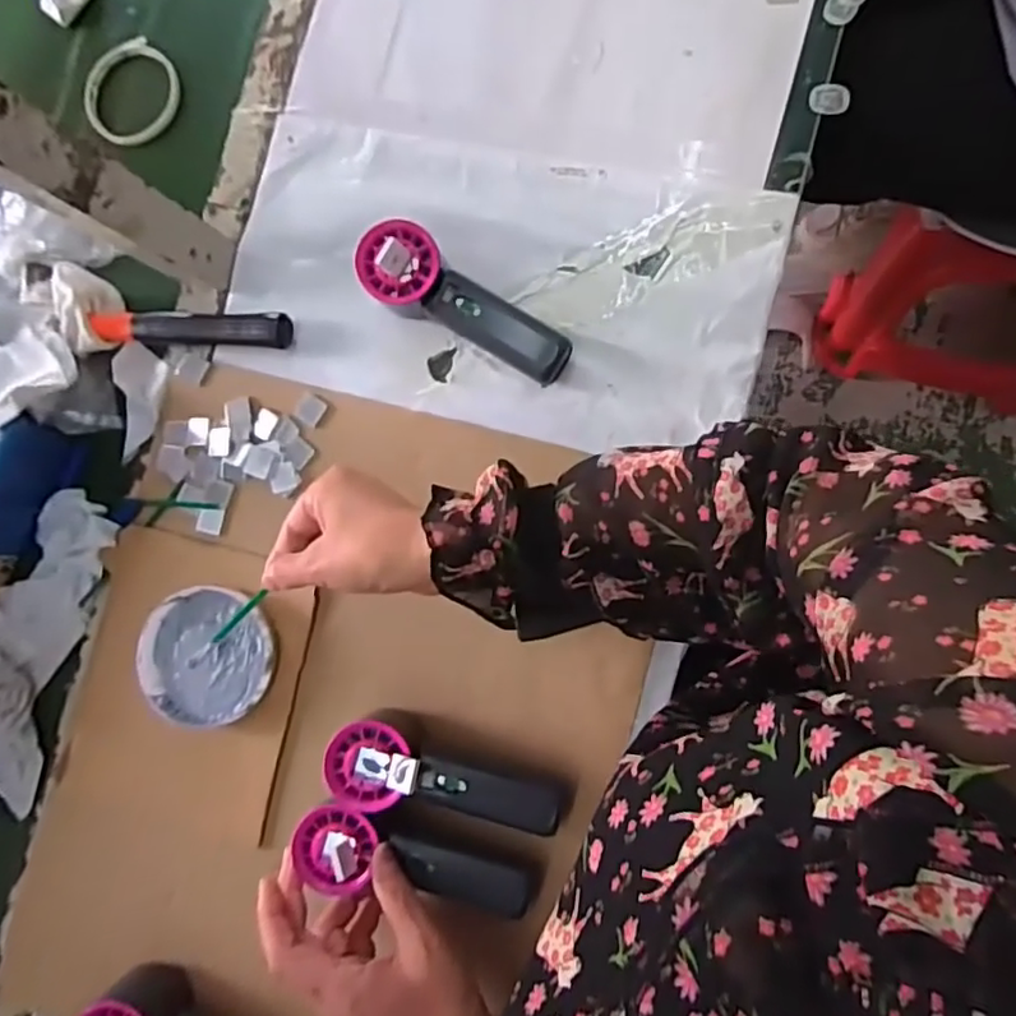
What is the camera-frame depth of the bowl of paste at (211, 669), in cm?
53.6
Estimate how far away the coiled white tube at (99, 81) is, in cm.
61.0
